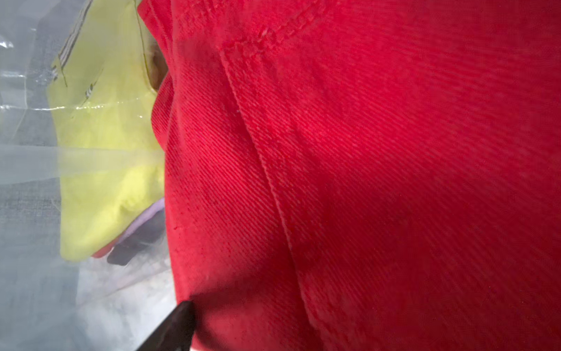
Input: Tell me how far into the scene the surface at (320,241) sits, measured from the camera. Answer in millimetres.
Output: The depth of the surface at (320,241) is 73 millimetres.
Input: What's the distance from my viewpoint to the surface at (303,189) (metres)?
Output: The distance from the camera to the surface at (303,189) is 0.075 metres.
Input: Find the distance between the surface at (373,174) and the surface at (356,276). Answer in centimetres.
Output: As the crow flies, the surface at (373,174) to the surface at (356,276) is 2.8 centimetres.
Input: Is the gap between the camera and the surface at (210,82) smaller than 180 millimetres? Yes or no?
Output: yes
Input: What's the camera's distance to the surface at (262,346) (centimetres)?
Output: The depth of the surface at (262,346) is 8.0 centimetres.
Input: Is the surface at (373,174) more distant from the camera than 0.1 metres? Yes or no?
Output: no
